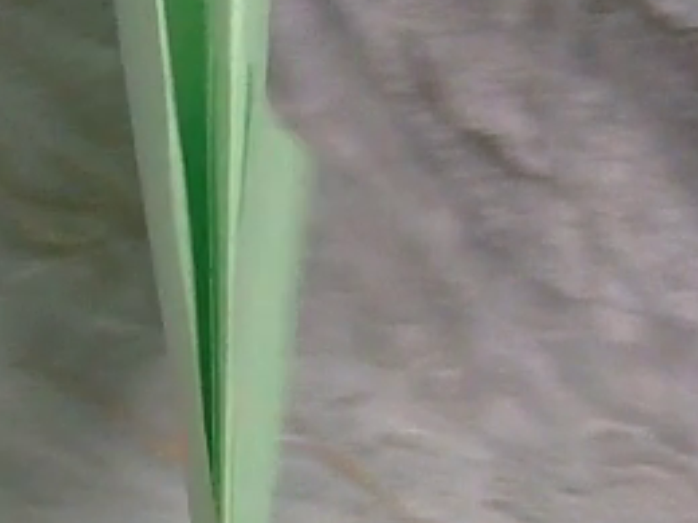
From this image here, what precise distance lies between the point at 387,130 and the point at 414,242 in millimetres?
22

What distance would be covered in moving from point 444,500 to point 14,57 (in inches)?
4.33

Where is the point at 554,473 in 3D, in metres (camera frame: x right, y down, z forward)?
(0.040, 0.042, 0.213)

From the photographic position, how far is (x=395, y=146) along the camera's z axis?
203mm

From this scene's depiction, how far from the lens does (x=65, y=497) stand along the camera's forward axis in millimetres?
158

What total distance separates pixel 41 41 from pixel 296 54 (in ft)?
0.160

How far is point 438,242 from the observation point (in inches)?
8.10

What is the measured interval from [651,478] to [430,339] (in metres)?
0.062

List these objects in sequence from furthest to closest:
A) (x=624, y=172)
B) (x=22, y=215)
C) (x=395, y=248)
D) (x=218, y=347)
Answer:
(x=624, y=172) → (x=395, y=248) → (x=22, y=215) → (x=218, y=347)

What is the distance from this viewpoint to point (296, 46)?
194 millimetres

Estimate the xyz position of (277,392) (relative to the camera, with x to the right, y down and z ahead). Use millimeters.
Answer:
(-13, 23, 181)

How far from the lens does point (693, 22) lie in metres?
0.258

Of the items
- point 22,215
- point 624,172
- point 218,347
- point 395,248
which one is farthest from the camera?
point 624,172

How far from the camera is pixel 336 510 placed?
0.184m

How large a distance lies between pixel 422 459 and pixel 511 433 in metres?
0.022

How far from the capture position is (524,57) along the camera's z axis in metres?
0.226

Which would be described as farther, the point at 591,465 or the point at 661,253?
the point at 661,253

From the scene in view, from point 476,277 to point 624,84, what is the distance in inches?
2.52

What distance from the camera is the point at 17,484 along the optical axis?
0.506 ft

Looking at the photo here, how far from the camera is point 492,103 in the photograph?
0.219 meters

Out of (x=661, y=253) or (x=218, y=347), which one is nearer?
(x=218, y=347)

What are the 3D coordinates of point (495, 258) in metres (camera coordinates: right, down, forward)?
(0.028, -0.001, 0.213)
